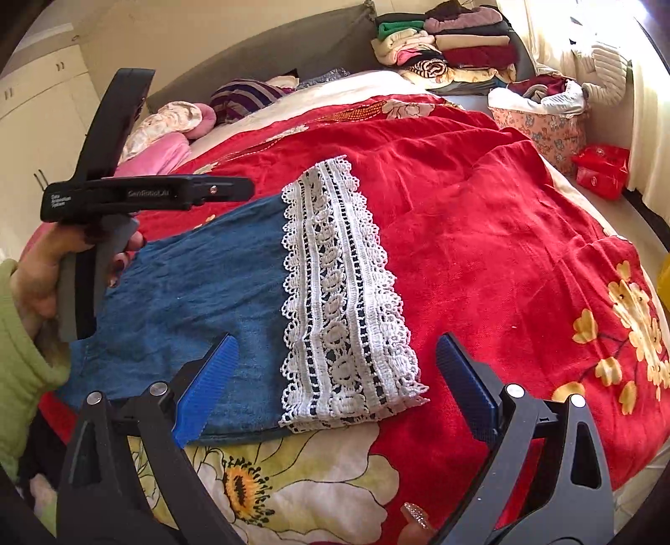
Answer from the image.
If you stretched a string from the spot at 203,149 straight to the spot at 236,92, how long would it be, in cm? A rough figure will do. 70 cm.
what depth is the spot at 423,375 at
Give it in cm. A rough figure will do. 11 cm.
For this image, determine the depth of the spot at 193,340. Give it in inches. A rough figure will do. 6 in.
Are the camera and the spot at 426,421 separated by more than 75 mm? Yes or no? Yes.
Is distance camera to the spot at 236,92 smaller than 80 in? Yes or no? Yes.
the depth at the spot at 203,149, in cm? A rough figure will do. 91 cm.
